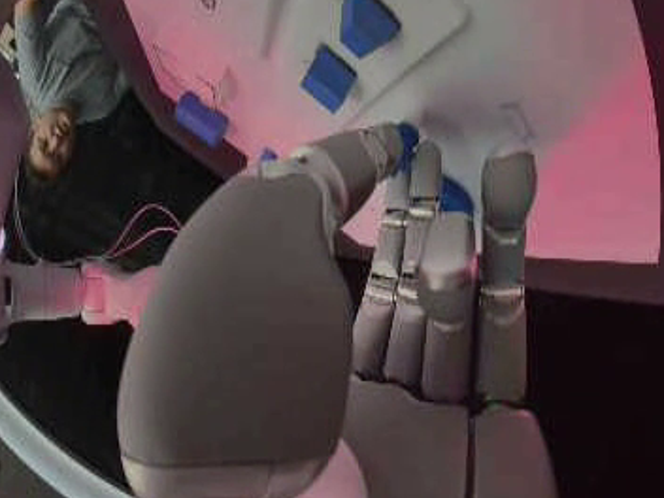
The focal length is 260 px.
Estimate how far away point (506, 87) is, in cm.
8.5
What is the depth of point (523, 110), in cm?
8.7
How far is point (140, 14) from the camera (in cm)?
16.1
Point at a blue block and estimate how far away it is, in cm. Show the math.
Position in the image: (366, 23)
Edges: (344, 4), (384, 44)
Apparent size = √((384 - 344)² + (44 - 4)²) = 57 px
Physical size ≈ 1.8 cm
Depth = focal length · physical size / apparent size = 260 · 1.8 / 57 = 8.2 cm
